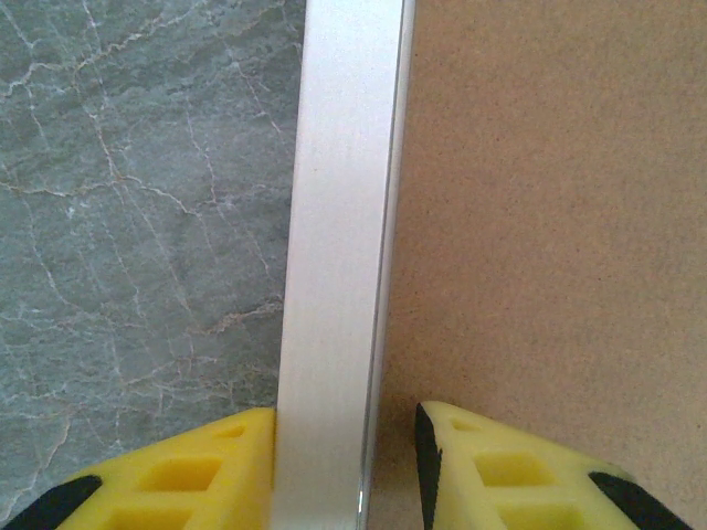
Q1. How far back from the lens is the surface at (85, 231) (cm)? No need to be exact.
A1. The depth is 11 cm.

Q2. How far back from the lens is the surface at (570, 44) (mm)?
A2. I'd say 104 mm.

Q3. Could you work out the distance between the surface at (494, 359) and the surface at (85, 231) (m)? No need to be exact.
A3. Approximately 0.11 m.

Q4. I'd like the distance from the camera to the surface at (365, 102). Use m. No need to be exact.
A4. I'd say 0.08 m.

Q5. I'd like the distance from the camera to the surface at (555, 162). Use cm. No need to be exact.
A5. I'd say 11 cm.

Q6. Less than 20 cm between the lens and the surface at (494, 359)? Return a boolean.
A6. true

